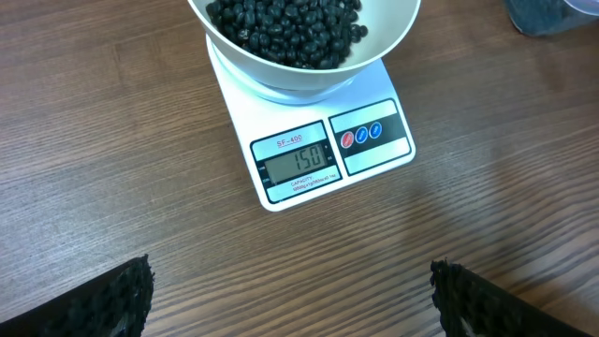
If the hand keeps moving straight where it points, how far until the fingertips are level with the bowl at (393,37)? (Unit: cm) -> about 15.7 cm
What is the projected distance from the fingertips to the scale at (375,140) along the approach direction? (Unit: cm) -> about 18.8 cm
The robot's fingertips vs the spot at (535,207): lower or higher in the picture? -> lower
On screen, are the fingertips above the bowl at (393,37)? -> no
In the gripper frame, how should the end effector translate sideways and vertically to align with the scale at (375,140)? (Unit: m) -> right: 0.069 m and down: 0.026 m
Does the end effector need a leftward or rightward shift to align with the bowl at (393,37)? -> right
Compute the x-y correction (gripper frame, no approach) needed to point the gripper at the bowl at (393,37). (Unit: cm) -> right: 6.5 cm and up: 6.2 cm
